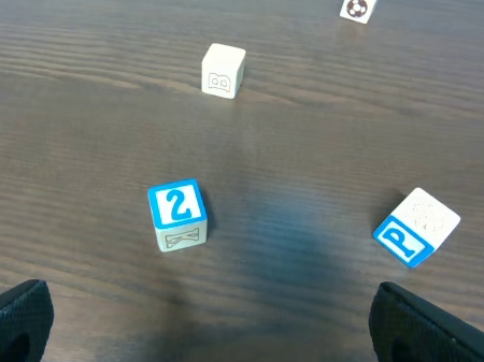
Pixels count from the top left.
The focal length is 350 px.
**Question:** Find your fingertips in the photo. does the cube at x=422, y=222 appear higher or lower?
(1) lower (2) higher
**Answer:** (2) higher

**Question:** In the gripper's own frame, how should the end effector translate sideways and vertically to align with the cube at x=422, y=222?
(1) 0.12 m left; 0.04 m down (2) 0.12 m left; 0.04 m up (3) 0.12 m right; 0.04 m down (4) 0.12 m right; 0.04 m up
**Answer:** (3) 0.12 m right; 0.04 m down

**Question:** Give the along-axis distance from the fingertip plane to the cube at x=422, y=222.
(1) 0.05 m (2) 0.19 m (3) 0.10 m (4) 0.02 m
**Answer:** (3) 0.10 m

